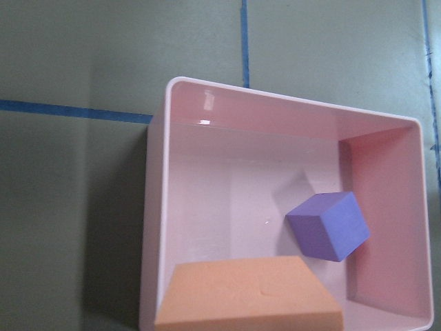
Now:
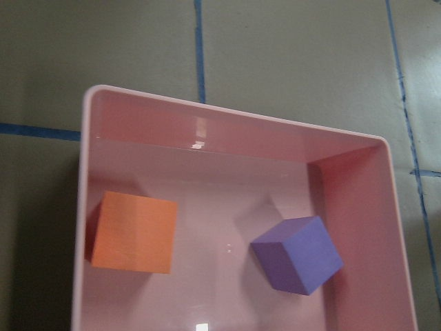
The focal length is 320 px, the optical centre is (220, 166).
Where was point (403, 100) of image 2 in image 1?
[429, 76]
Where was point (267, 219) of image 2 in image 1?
[300, 193]
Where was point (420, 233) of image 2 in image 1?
[435, 206]
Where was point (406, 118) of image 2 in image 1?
[431, 95]
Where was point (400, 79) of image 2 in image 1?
[428, 55]
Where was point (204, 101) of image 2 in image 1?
[248, 81]
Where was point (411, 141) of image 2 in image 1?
[434, 118]
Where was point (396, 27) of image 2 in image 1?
[429, 0]
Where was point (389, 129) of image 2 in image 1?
[414, 107]
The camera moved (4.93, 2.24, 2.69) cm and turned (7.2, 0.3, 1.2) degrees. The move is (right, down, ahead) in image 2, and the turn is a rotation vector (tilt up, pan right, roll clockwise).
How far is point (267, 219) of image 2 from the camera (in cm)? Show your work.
Same point in image 1: (300, 193)
Lens distortion: small
Corrected for the turn = (300, 193) rotated by (-7.2, -0.3, -1.2) degrees = (301, 232)
Shift in x = 301 - 267 = 34 px
Pixels from centre = 301 - 220 = 81 px
Depth = (focal length × move right - pixels from centre × move ahead) / shift = (320 × 4.93 - 81 × 2.69) / 34 = (1577.6 - 217.89) / 34 = 1359.71 / 34 = 40.0 cm
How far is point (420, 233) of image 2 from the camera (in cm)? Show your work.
Same point in image 1: (435, 206)
Lens distortion: small
Corrected for the turn = (435, 206) rotated by (-7.2, -0.3, -1.2) degrees = (439, 243)
Shift in x = 439 - 420 = 19 px
Pixels from centre = 439 - 220 = 219 px
Depth = (focal length × move right - pixels from centre × move ahead) / shift = (320 × 4.93 - 219 × 2.69) / 19 = (1577.6 - 589.11) / 19 = 988.49 / 19 = 52.0 cm
